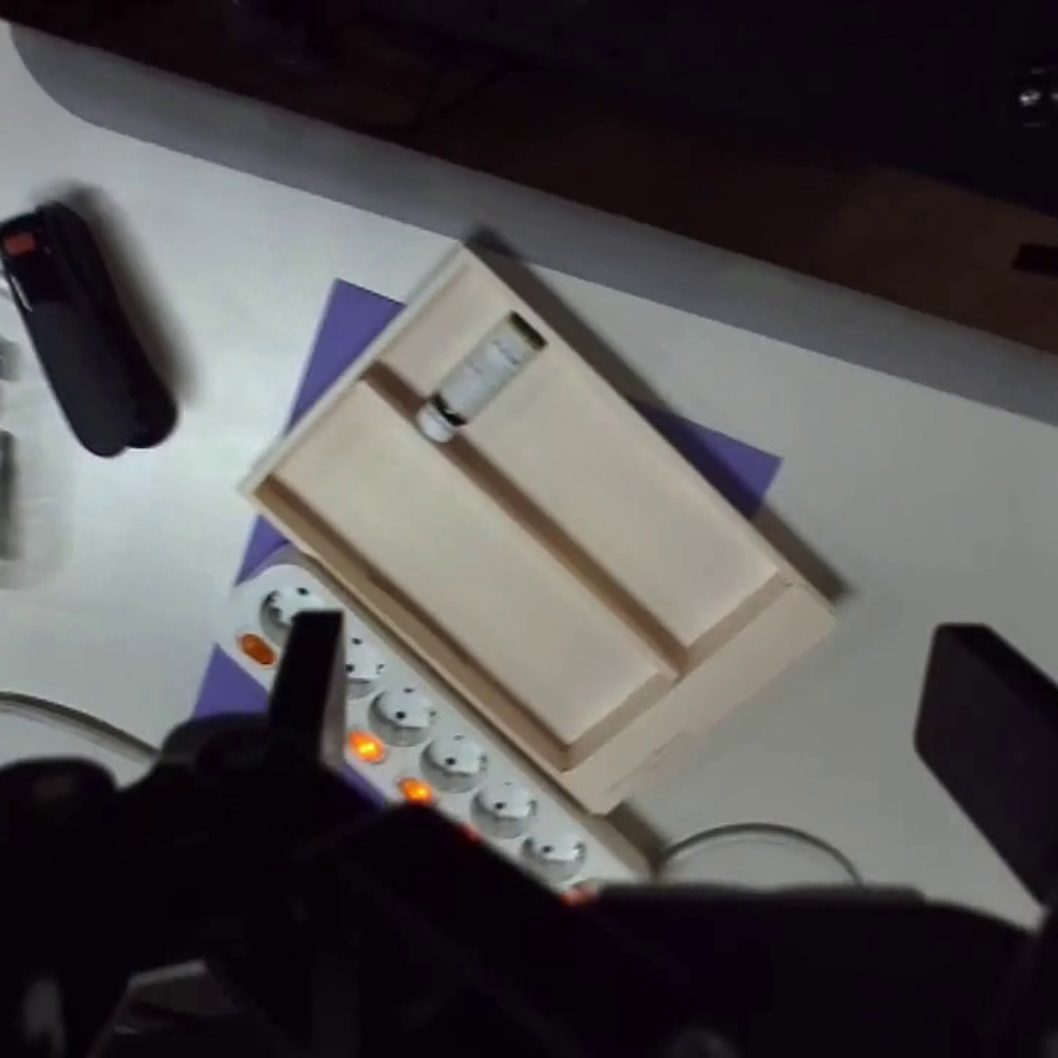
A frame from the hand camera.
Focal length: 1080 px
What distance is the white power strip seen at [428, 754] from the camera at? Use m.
0.653 m
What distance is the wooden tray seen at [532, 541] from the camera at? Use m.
0.601 m
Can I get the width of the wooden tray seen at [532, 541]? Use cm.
18.4 cm
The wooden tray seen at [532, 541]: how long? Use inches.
11.6 in
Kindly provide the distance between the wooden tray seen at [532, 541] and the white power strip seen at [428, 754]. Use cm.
15.1 cm
